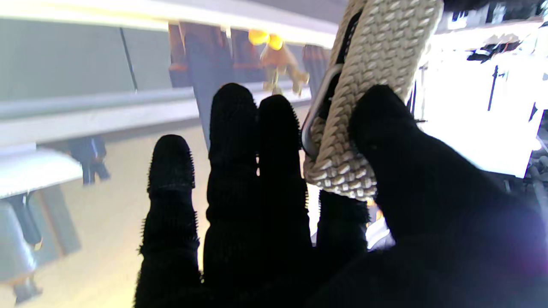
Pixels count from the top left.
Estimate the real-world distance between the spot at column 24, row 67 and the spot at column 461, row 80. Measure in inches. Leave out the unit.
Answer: 142.5
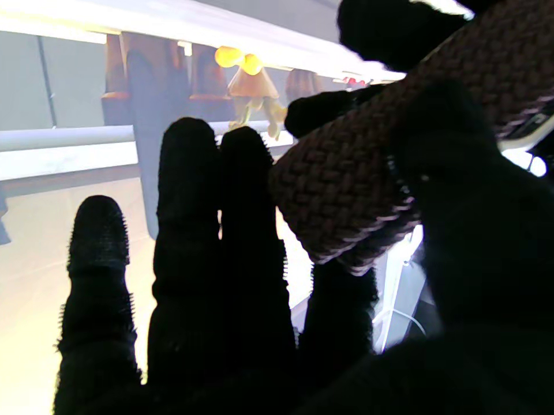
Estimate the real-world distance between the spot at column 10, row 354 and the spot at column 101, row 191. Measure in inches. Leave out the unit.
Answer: 7.4
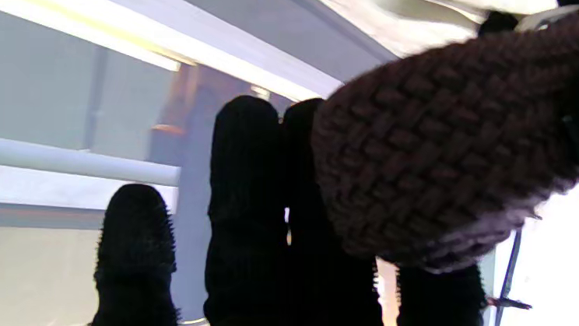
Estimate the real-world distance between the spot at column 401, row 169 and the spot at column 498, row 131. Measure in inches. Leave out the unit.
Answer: 0.7
